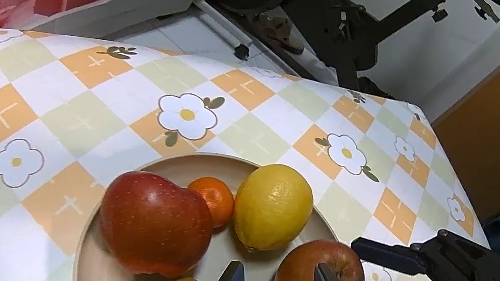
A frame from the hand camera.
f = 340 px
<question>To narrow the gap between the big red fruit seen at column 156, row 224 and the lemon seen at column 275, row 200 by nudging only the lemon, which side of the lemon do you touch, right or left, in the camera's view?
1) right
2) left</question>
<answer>1)</answer>
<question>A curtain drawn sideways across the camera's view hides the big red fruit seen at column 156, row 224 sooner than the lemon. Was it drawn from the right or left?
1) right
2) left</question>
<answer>2)</answer>
